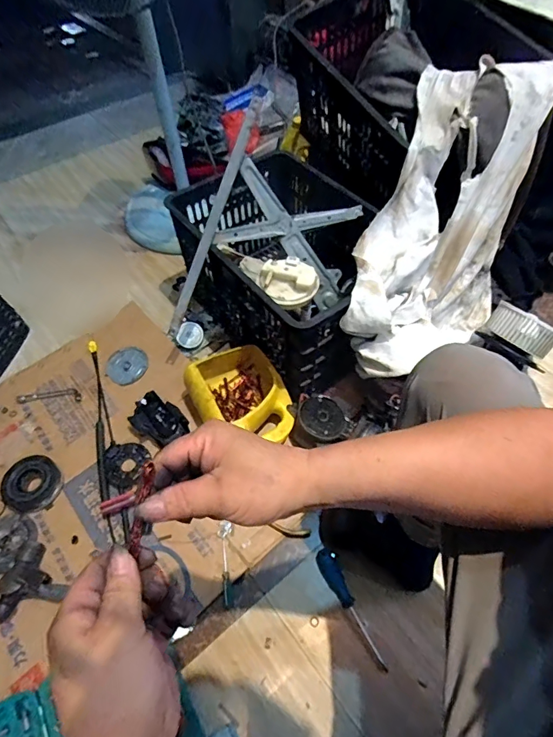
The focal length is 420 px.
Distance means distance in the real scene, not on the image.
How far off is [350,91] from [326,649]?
3.394 feet

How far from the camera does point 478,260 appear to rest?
0.962m

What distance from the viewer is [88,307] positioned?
3.801ft

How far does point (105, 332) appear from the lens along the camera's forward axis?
104.6cm

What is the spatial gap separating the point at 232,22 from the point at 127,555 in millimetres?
1968

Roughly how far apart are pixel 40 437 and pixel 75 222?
0.779 m

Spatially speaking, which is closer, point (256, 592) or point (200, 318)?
point (256, 592)

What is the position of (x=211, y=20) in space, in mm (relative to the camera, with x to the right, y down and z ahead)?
(-250, -1337, 1601)

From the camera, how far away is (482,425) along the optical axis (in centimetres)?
31.7

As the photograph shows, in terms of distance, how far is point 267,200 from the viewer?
32.13 inches

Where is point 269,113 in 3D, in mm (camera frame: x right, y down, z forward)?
(-23, -885, 1445)

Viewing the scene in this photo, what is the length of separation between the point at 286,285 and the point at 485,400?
487mm

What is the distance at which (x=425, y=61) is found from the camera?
86.6cm

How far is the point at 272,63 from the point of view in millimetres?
1470

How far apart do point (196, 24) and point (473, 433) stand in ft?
6.409

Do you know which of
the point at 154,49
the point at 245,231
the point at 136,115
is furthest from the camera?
the point at 136,115

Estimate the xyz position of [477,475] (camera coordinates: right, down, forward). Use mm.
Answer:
(145, 78, 302)

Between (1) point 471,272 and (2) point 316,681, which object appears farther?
(1) point 471,272

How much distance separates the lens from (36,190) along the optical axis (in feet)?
4.869

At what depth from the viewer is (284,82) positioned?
149.6 centimetres

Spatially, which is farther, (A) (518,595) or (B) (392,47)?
(B) (392,47)

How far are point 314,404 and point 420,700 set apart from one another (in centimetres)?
50.2

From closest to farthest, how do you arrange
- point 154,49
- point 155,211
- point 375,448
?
1. point 375,448
2. point 154,49
3. point 155,211
